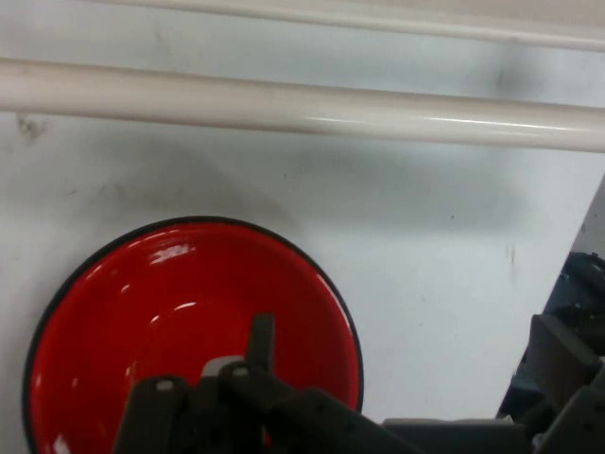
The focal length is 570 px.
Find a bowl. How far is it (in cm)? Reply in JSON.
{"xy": [170, 321], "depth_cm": 32.0}
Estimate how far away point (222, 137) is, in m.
0.347
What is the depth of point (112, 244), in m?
0.270
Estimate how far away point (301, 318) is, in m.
0.307
